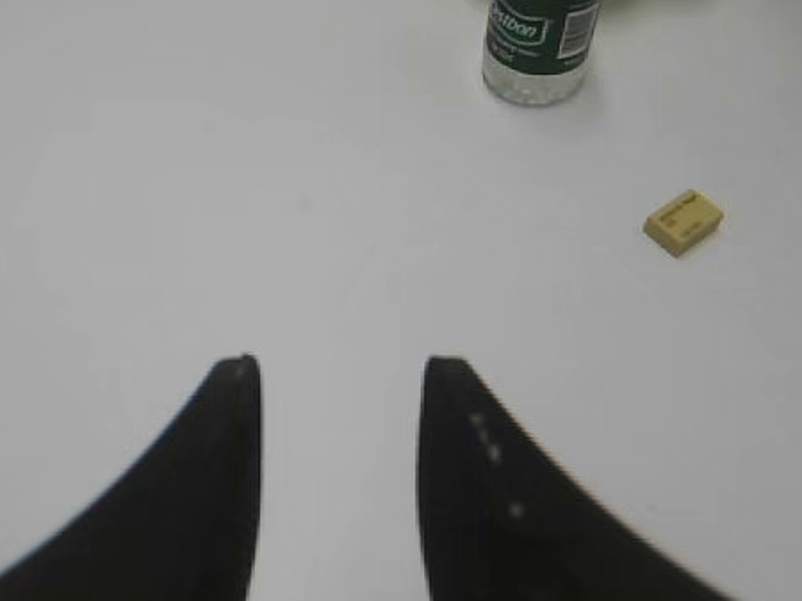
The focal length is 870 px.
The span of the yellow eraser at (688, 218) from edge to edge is 2.2 centimeters.
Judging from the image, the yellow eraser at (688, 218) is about 3.4 centimeters long.
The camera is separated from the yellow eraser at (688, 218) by 43.1 centimeters.
